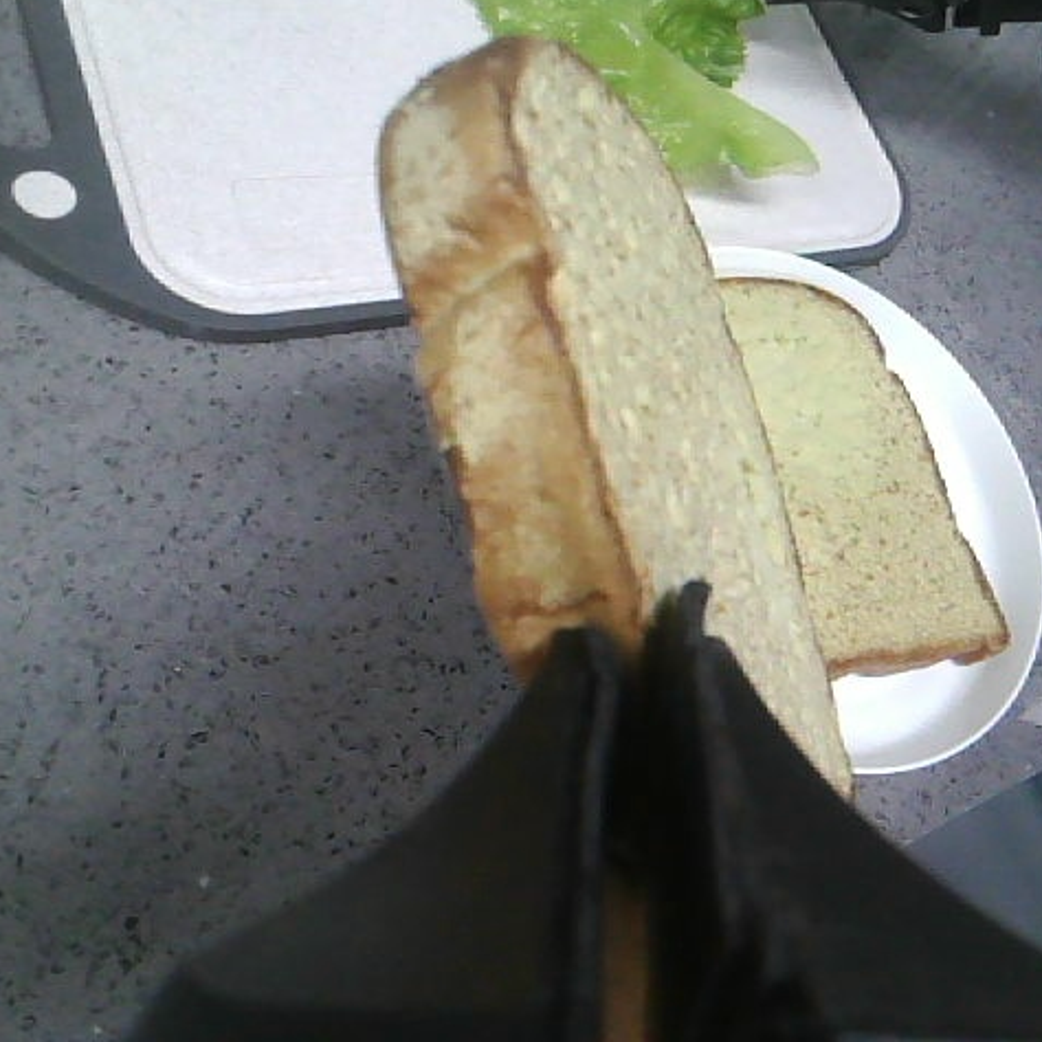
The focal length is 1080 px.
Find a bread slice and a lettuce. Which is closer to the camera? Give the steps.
Bread slice: at (900, 592), depth ~ 34.4 cm
Lettuce: at (664, 42), depth ~ 41.6 cm
Comparison: 34.4 < 41.6
Closer: bread slice
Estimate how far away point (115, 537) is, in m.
0.27
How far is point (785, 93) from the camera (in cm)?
45.7
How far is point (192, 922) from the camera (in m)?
0.24
